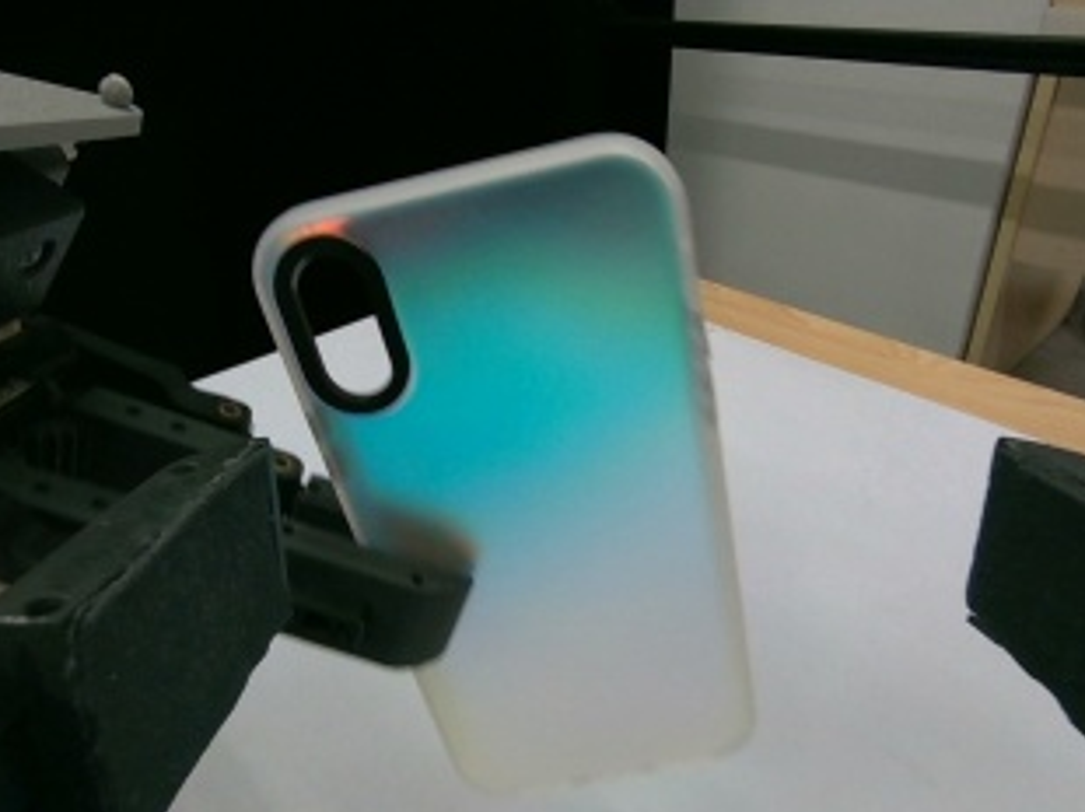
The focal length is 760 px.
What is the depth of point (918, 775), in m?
0.241
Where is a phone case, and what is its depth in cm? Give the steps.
Pixel: (526, 460)
Edges: (349, 508), (716, 432)
Apparent size = √((716 − 349)² + (508 − 432)²) = 375 px
Real size ≈ 7.2 cm
Distance from the camera = focal length × real size ÷ apparent size = 760 × 7.2 ÷ 375 = 14.6 cm
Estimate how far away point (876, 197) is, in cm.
144.9
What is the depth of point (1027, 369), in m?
1.644
